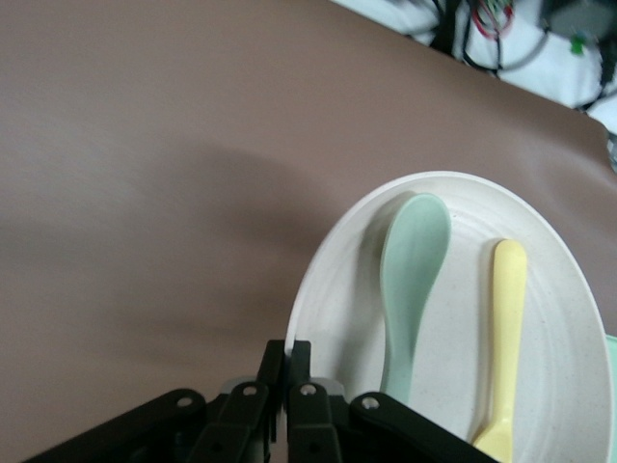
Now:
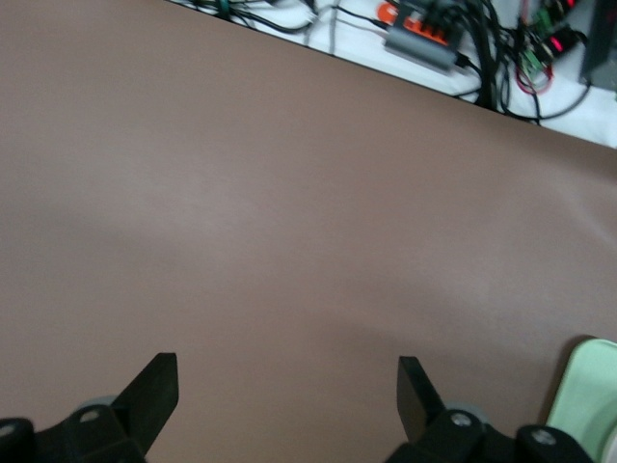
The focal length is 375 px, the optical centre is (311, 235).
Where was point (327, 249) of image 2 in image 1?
[252, 248]
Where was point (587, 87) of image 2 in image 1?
[545, 33]
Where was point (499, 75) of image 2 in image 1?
[461, 12]
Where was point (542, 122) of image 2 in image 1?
[500, 75]
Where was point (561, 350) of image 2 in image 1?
hidden
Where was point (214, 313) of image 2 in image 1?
[91, 358]
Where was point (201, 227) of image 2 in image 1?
[53, 231]
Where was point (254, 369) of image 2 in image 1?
hidden
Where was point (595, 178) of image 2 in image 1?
[551, 143]
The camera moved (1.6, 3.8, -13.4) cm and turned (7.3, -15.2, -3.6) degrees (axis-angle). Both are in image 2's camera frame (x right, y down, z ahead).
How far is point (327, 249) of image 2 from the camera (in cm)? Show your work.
Same point in image 1: (252, 248)
Lens distortion: small
Corrected for the turn = (252, 248) rotated by (-7.3, 15.2, 3.6) degrees = (350, 296)
Shift in y = 296 - 249 = 47 px
Pixels from centre = 296 - 235 = 61 px
Depth = (focal length * move down - pixels from centre * move ahead) / shift = (375 * 3.8 - 61 * (-13.4)) / 47 = (1425 - (-817.4)) / 47 = 2242.4 / 47 = 47.7 cm
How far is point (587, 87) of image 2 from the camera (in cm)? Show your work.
Same point in image 1: (545, 33)
Lens distortion: small
Corrected for the turn = (545, 33) rotated by (-7.3, 15.2, 3.6) degrees = (706, 72)
Shift in x = 706 - 587 = 119 px
Pixels from centre = 706 - 311 = 395 px
Depth = (focal length * move right - pixels from centre * move ahead) / shift = (375 * 1.6 - 395 * (-13.4)) / 119 = (600 - (-5293)) / 119 = 5893 / 119 = 49.5 cm
